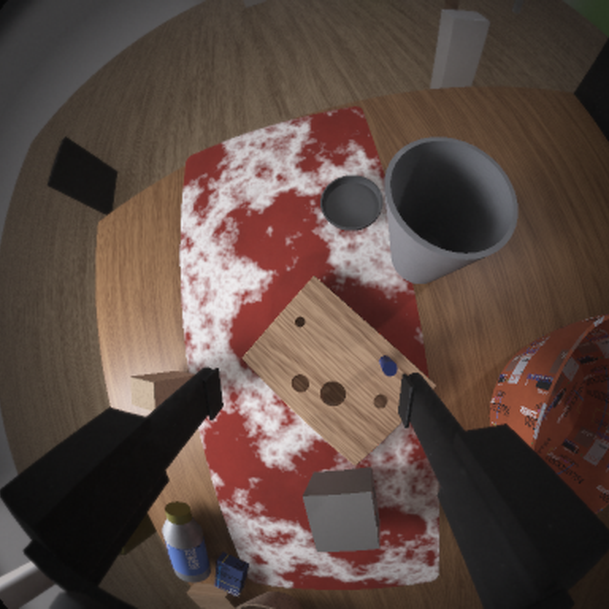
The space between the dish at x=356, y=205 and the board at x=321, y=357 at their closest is 1.9 in.
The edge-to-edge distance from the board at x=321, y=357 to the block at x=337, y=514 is 0.4 in.
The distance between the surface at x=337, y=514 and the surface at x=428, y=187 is 9.9 in.
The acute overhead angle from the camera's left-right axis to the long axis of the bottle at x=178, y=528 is 87°.
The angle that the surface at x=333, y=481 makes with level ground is 90°.
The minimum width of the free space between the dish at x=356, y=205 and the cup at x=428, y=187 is 0.9 in.
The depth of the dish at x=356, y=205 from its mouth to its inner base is 0.3 in.
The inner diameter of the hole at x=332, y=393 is 0.8 in.
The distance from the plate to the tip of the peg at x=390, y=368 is 2.1 in.
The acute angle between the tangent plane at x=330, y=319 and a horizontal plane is 0°.
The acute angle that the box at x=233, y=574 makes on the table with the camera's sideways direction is 75°.
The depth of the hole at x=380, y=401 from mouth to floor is 0.2 in.
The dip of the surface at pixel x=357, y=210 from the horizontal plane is 0°.
